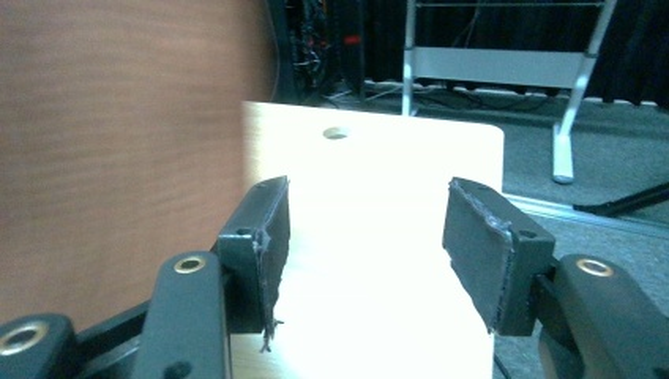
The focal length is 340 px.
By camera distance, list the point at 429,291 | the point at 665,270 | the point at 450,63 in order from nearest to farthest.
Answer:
1. the point at 429,291
2. the point at 665,270
3. the point at 450,63

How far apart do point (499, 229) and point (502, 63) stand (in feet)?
5.823

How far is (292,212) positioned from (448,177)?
8.11 inches

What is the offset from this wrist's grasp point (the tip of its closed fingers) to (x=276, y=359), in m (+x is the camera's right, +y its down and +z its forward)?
(-0.054, 0.127, 0.156)

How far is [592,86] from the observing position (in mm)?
1863

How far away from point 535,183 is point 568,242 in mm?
326

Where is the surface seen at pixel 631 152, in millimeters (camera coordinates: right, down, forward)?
(1311, -162, 1497)

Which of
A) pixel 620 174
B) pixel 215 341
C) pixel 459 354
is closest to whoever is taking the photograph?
pixel 215 341

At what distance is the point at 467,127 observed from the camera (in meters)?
0.548

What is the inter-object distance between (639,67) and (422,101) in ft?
3.530

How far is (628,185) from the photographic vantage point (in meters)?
1.326

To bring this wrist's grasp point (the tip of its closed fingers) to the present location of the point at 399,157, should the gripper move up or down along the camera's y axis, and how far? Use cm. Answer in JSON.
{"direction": "up", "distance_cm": 5.3}

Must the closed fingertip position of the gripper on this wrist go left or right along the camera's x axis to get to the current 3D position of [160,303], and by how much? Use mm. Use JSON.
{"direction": "left", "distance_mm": 37}

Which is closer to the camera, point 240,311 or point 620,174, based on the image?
point 240,311

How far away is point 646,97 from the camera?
1789 mm

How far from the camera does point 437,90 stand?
2.164 meters

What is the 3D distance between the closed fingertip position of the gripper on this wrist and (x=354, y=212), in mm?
294

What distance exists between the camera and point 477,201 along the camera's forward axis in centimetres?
8.3

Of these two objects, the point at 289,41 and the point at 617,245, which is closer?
the point at 617,245

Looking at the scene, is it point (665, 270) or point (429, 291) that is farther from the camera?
point (665, 270)

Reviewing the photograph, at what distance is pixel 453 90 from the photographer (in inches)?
84.33

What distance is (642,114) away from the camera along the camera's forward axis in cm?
176.2

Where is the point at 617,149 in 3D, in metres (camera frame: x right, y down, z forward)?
(1.274, -0.179, 1.527)

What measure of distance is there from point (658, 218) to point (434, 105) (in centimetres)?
116.7

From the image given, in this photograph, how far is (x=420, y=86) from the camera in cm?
220.5

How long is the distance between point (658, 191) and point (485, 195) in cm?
138.8

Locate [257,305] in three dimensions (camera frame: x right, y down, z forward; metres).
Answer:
(-0.016, 0.025, 0.073)
